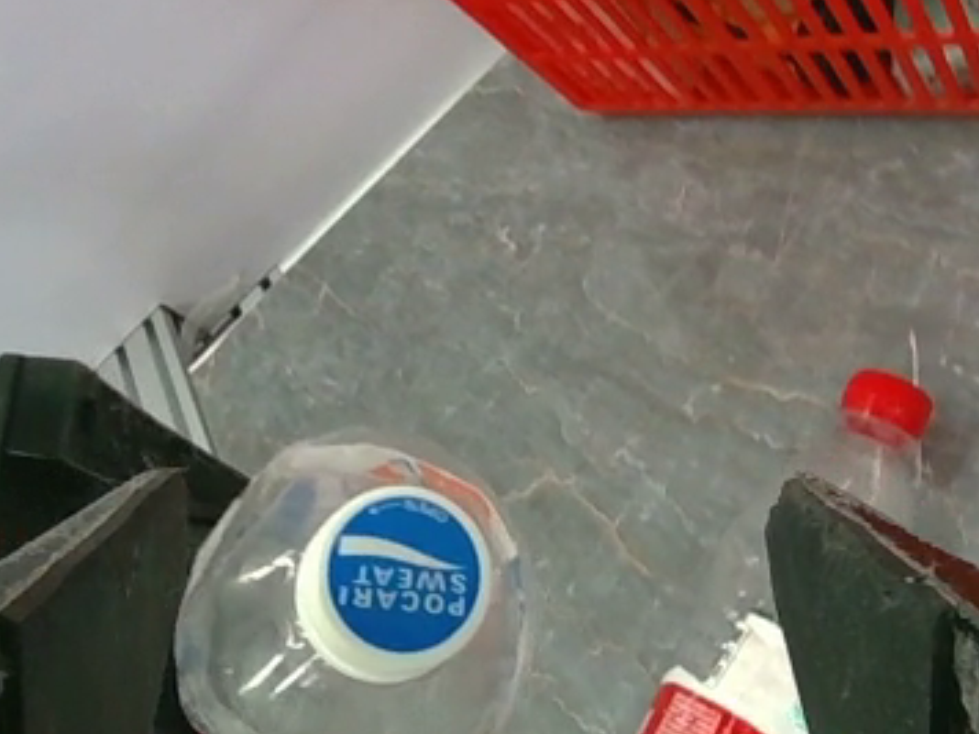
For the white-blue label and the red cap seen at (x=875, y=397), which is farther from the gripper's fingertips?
red cap
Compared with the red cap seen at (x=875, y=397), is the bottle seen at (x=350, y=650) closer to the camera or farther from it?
closer
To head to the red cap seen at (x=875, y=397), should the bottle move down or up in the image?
up
